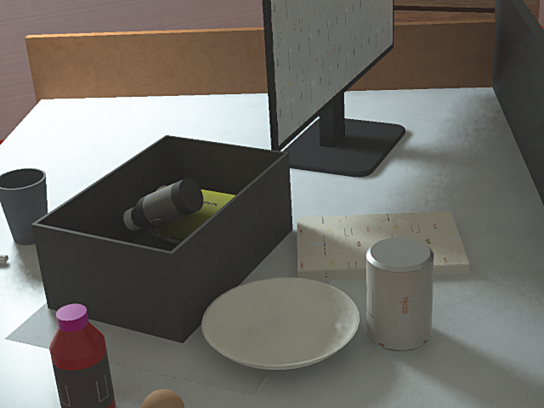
**what is distance of the book at (354, 234) to the camera
Measure in cm. Reply in plain English.**
122 cm, roughly.

**The monitor at (319, 79) and the book at (354, 234): distance (cm)? Reply in plain English.**
It comes to 29 cm.

**what depth is the bottle at (81, 361) at
Measure in cm. Reply in plain English.**
88 cm from the camera.

**Which object lies further away from the lens, the monitor at (319, 79) or the bowl at (280, 322)? Reply in plain English.**
The monitor is the more distant one.

**How distant is the bowl at (280, 322) from the bottle at (81, 361) (cm)? Reply in plain English.**
~27 cm

**How far does the camera sit from the surface at (281, 192) (cm)? Reply in plain English.**
It's 122 cm away.

**Estimate, in the real 3D scene, the distance from the surface at (184, 164) to the surface at (186, 222). Measure in cm. Reply in plain English.**
About 15 cm, straight-line.

